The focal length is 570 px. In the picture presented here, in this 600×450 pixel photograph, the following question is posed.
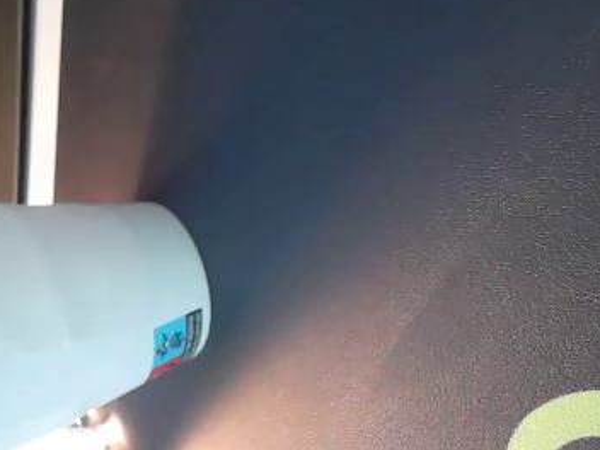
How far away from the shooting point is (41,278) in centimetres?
11.6

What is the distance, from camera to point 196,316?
151 mm

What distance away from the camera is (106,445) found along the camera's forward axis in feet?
0.755

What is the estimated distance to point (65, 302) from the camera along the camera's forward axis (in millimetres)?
118

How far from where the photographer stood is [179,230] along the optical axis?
0.154 meters

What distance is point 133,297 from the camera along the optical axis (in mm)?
133
